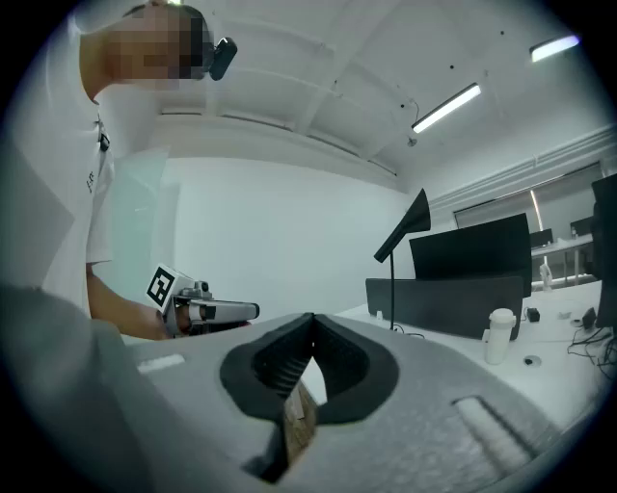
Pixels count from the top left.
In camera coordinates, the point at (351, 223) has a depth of 2.10 m.
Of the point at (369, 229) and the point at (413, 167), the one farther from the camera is the point at (413, 167).
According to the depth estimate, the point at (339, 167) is 2.55 m from the camera.
